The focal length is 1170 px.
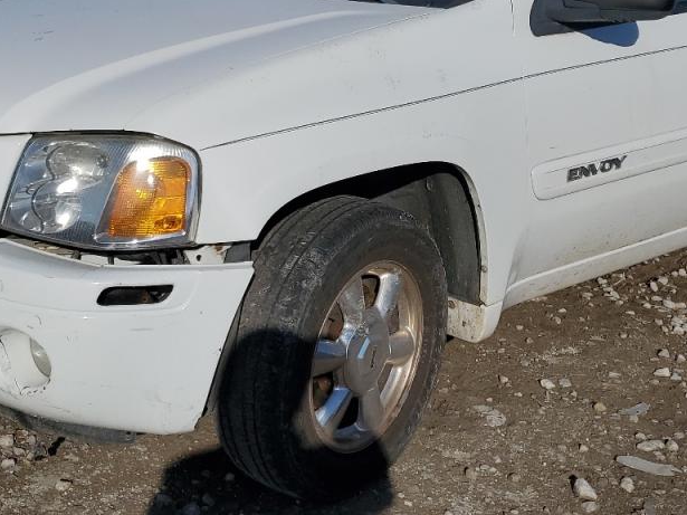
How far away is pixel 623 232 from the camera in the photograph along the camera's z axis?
3807 millimetres

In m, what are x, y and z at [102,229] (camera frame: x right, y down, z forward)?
(-0.54, -0.06, 2.66)

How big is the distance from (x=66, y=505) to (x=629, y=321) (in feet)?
7.49

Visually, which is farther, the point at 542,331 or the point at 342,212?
the point at 542,331

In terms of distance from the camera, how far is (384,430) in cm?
329

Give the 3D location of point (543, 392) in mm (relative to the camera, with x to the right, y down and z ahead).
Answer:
(658, 441, 3886)

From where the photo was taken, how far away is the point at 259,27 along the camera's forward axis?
10.2 ft

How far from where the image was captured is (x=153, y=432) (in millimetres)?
2789

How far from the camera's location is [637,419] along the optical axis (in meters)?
3.75

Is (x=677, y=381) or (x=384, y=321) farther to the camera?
(x=677, y=381)

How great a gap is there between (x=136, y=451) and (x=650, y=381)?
1742 millimetres

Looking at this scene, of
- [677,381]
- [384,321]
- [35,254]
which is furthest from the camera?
[677,381]

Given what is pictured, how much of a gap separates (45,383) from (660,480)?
1.76 metres

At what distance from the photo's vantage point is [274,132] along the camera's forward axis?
2.75 m

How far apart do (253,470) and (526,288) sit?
3.54 ft

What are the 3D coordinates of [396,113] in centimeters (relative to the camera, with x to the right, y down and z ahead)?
(13, -37, 296)

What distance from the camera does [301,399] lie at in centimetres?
294

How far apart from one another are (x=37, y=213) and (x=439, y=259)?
109 centimetres

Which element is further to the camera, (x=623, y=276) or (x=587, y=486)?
(x=623, y=276)

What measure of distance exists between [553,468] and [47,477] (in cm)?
143

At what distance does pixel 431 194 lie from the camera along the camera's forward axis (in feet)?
11.0

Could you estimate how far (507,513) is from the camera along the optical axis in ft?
10.6

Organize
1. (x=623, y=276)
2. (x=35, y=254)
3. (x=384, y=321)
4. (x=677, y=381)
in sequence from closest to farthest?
(x=35, y=254) < (x=384, y=321) < (x=677, y=381) < (x=623, y=276)
